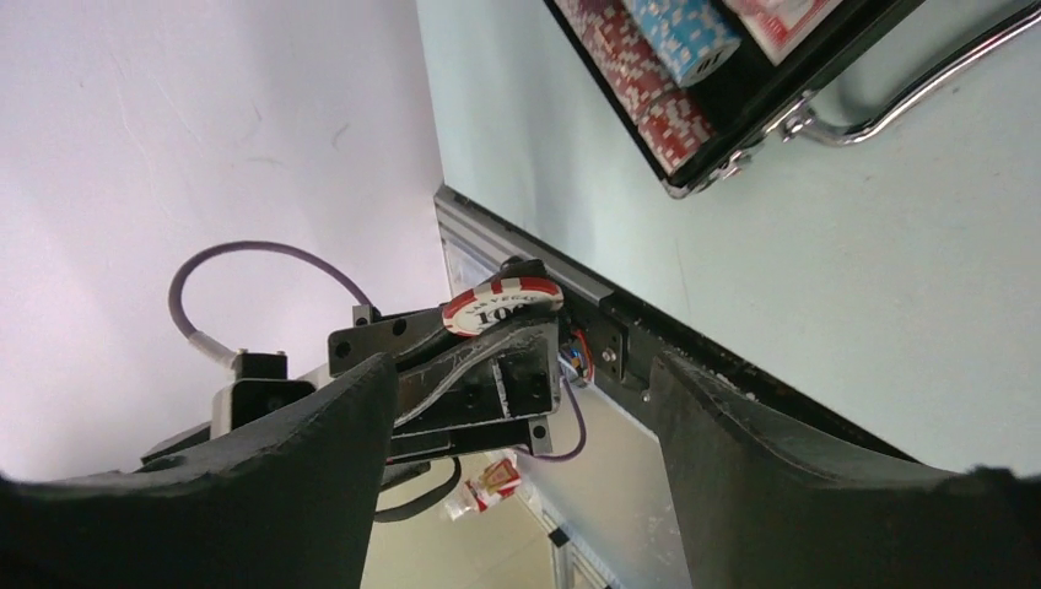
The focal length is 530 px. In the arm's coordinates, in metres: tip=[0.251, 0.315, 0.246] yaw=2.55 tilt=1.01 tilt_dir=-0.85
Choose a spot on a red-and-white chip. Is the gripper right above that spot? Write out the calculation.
Red-and-white chip: pixel (500, 297)
Where the gripper would land: (939, 160)
Gap right in the image: about -0.029 m
Gap up in the image: about -0.001 m
Image right, in the arm's axes = (cos(yaw), sin(yaw)) = (cos(2.55), sin(2.55)) = (-0.830, 0.558)
Image up, in the arm's axes = (-sin(yaw), cos(yaw)) = (-0.558, -0.830)
Move = gap right * image right + gap up * image up = -0.029 * (-0.830, 0.558) + (-0.001) * (-0.558, -0.830) = (0.025, -0.015) m
New position = tip + move = (0.251, 0.315) + (0.025, -0.015) = (0.276, 0.300) m
Distance to move = sqrt(0.025^2 + (-0.015)^2) = 0.029 m
Lined up (within 0.02 m)? 0.029 >= 0.02, so no
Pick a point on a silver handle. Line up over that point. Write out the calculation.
Silver handle: pixel (797, 123)
Where the gripper would land: (939, 160)
Gap right in the image: about -0.058 m
Gap up in the image: about 0.007 m
Image right, in the arm's axes = (cos(yaw), sin(yaw)) = (cos(2.55), sin(2.55)) = (-0.830, 0.558)
Image up, in the arm's axes = (-sin(yaw), cos(yaw)) = (-0.558, -0.830)
Move = gap right * image right + gap up * image up = -0.058 * (-0.830, 0.558) + 0.007 * (-0.558, -0.830) = (0.044, -0.038) m
New position = tip + move = (0.251, 0.315) + (0.044, -0.038) = (0.295, 0.277) m
Distance to move = sqrt(0.044^2 + (-0.038)^2) = 0.058 m
Lined up to begin with (within 0.02 m)? 0.058 >= 0.02, so no
